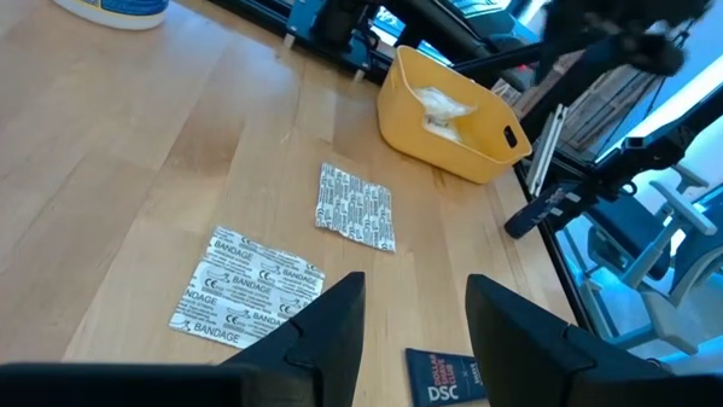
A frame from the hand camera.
Prompt: How far left or right should I steer the arm to line up with the small dark tube?
A: 4.0 centimeters left B: 4.0 centimeters right
Response: B

Prompt: For alignment with the small dark tube, how much vertical motion in the tool frame does the gripper need?
A: 16.0 centimeters down B: 16.0 centimeters up
Response: A

Prompt: how far in front of the tool tip is the silvery bandage packet at x=252, y=284, along the approach
A: 15.2 centimeters B: 4.4 centimeters C: 8.2 centimeters D: 28.1 centimeters
Response: A

Prompt: The silvery bandage packet at x=252, y=284, left or right of the fingertips, and how much?
A: 10.1 centimeters left B: 10.1 centimeters right
Response: A

Prompt: Determine the axial distance between the fingertips and the small dark tube.
A: 10.2 centimeters B: 14.9 centimeters
Response: B

